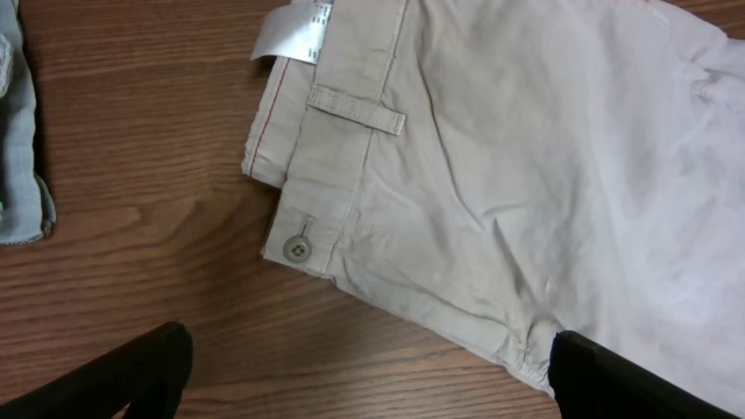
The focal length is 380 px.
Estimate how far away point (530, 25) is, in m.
0.259
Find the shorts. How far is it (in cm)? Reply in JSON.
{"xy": [497, 150], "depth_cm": 26.0}
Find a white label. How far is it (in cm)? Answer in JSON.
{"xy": [293, 29], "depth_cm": 23.8}
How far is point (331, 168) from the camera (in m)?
0.244
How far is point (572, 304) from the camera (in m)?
0.261
